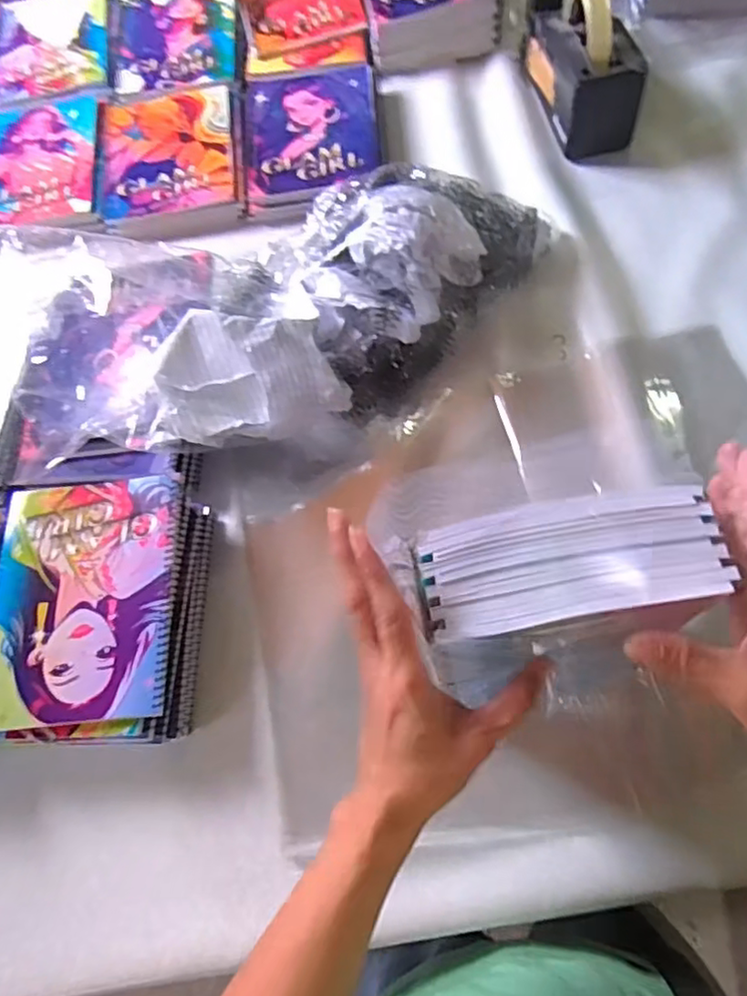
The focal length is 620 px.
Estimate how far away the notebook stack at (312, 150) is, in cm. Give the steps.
Edges: (307, 73), (307, 203)
Actual span ≈ 15.3 cm
Span in pixels = 203 - 73 = 130 px
Depth = focal length · actual span / span in pixels = 620 · 15.3 / 130 = 73.0 cm
